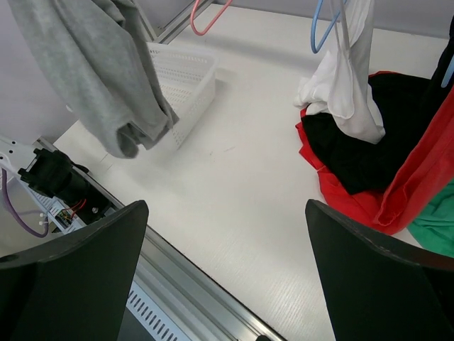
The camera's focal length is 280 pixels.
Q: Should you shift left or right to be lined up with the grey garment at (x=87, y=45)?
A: Left.
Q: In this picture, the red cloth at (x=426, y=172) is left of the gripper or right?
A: Right.
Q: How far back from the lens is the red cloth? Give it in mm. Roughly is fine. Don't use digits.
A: Three hundred ten millimetres.
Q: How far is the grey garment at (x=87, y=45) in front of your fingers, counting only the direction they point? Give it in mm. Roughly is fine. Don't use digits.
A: Two hundred sixty-eight millimetres.
